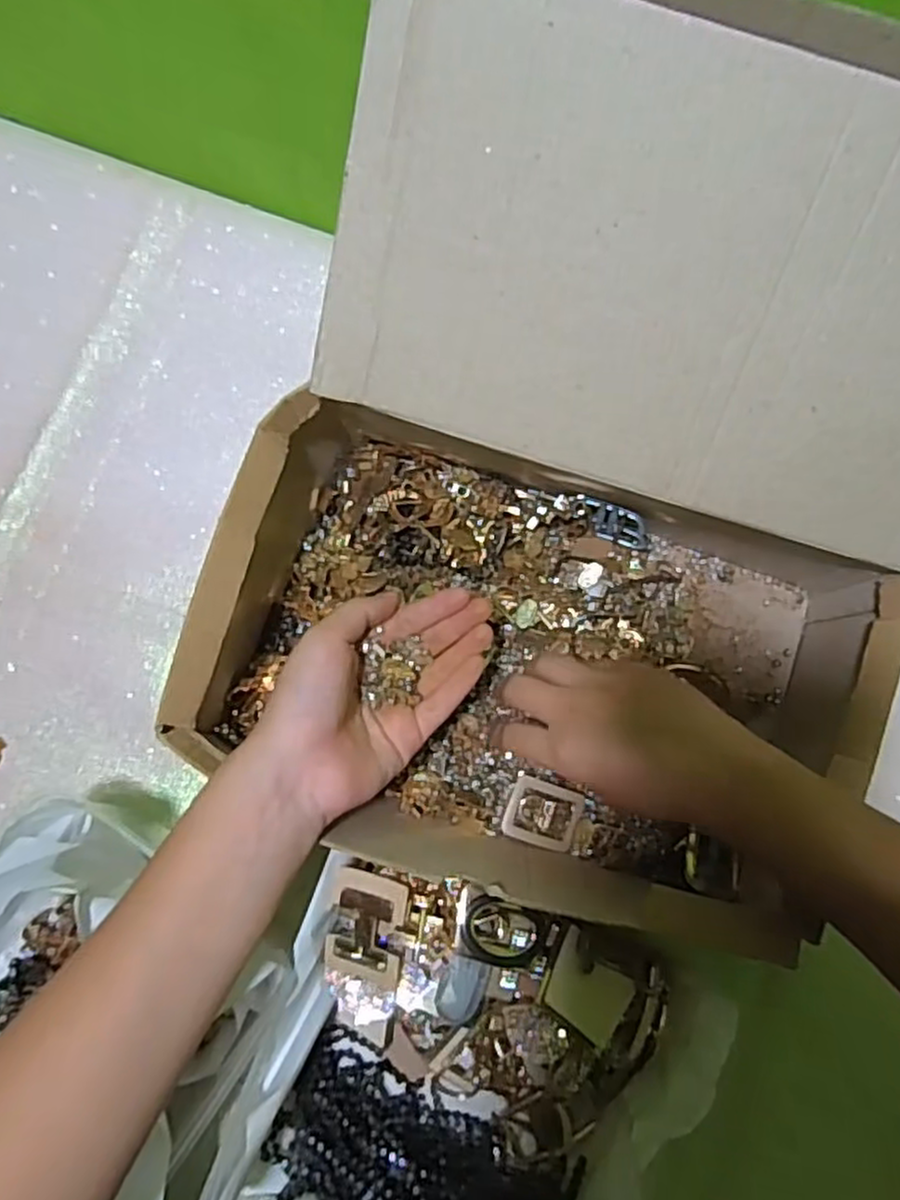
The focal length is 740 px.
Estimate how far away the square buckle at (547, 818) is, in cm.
42.8
